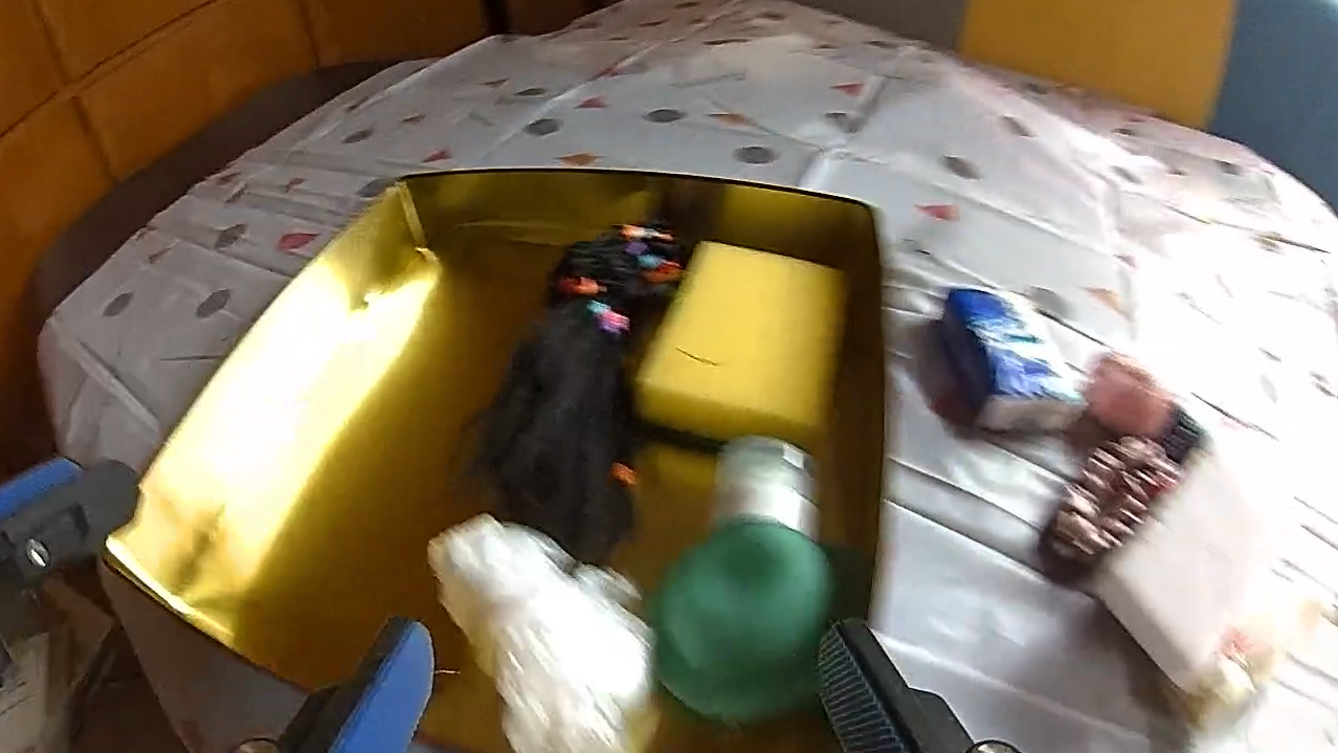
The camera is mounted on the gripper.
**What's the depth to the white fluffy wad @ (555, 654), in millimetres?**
164 millimetres

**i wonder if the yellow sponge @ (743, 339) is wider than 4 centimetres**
Yes

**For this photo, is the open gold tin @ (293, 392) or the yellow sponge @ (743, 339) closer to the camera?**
The yellow sponge

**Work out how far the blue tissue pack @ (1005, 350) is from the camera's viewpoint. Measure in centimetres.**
26 centimetres

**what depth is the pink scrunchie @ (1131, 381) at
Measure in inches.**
9 inches

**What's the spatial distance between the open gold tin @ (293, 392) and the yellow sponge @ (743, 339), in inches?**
9 inches

